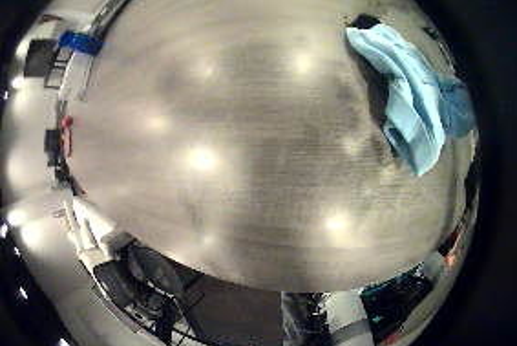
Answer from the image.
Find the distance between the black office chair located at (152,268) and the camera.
0.798 m
